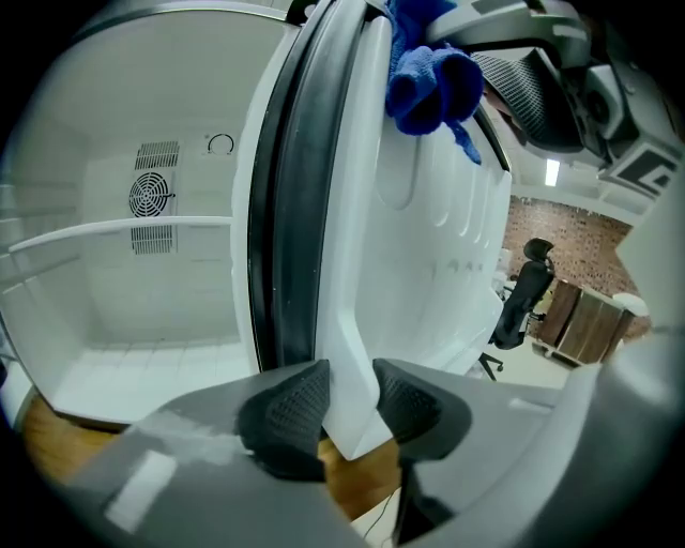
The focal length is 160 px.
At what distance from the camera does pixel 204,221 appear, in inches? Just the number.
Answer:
8.6
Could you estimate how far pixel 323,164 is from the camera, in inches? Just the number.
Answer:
3.3
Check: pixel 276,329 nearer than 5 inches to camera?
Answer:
Yes
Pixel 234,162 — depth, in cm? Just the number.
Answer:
21.1
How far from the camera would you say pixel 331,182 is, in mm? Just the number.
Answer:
75
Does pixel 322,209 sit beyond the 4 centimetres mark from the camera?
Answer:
Yes
